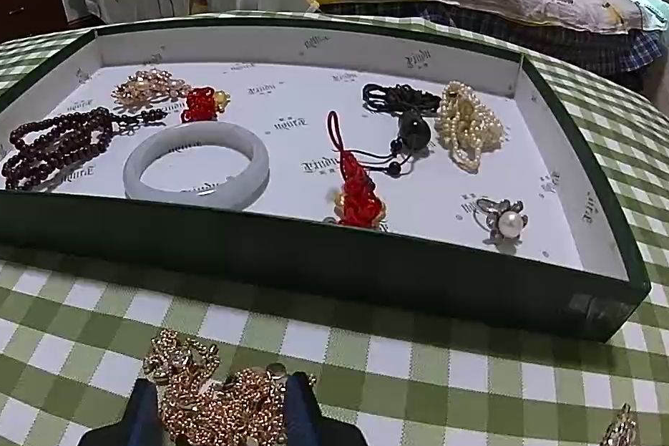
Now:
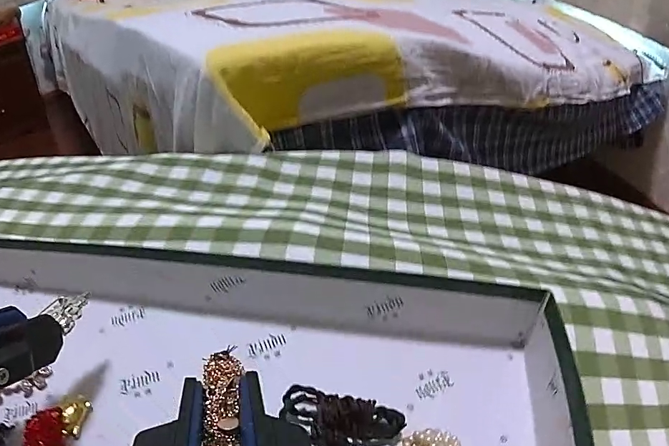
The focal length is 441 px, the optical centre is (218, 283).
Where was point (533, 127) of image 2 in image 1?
[533, 43]
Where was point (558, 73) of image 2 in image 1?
[556, 1]
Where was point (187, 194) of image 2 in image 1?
hidden
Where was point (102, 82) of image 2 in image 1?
out of view
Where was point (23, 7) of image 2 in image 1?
out of view
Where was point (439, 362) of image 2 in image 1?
hidden
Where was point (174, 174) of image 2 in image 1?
hidden
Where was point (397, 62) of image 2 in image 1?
out of view
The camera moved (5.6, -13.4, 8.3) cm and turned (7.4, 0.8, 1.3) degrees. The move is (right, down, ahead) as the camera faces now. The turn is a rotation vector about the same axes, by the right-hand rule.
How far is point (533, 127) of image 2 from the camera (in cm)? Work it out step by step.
Match in image 1: (533, 43)
Lens distortion: too large to triangulate
Depth ≈ 55.0 cm
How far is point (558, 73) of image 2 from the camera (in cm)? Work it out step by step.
Match in image 1: (556, 1)
Lens distortion: too large to triangulate
Depth ≈ 53.0 cm
